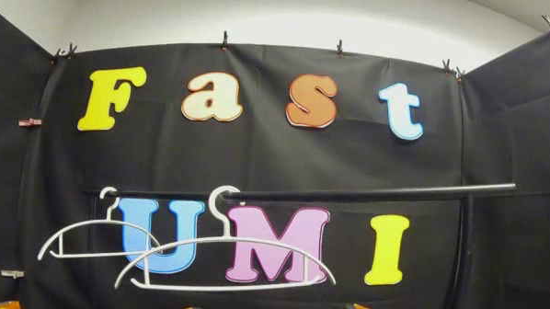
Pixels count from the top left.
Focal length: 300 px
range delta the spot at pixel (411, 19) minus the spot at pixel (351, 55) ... 16.4 inches.
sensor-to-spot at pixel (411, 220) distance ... 38.7 inches.
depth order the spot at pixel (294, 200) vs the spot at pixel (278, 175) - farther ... The spot at pixel (278, 175).
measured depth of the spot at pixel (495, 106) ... 37.8 inches.
